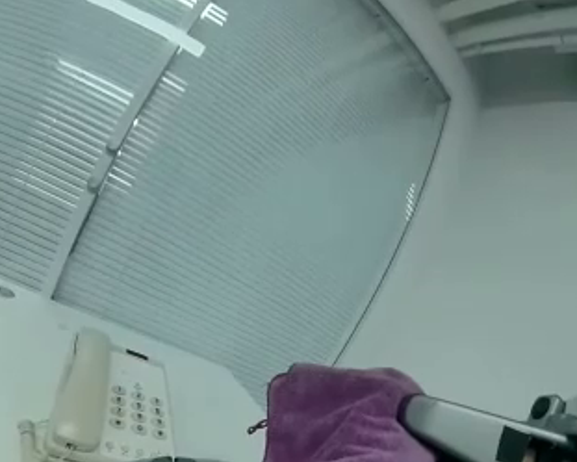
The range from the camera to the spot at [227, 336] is 85.4 centimetres.
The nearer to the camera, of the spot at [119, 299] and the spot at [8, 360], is the spot at [8, 360].
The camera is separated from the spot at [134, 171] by 68.4 centimetres.
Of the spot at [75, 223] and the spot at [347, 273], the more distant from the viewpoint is the spot at [347, 273].
